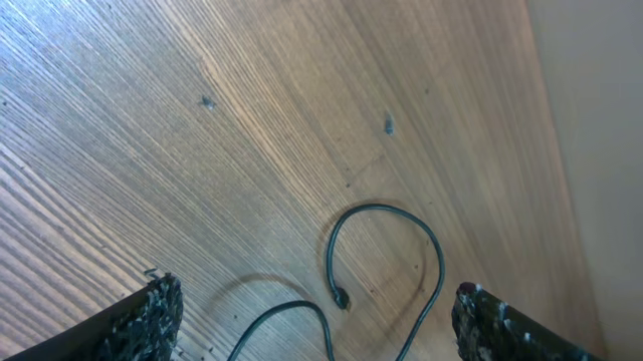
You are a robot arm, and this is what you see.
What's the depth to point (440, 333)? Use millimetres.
It's about 442 millimetres away.
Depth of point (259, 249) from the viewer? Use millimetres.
Depth: 286 millimetres.
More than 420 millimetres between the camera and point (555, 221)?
Yes
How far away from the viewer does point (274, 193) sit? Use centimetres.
The depth is 28.4 centimetres.
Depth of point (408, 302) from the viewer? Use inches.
Roughly 15.6 inches.
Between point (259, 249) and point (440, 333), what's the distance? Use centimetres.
Estimated: 30.5 centimetres.
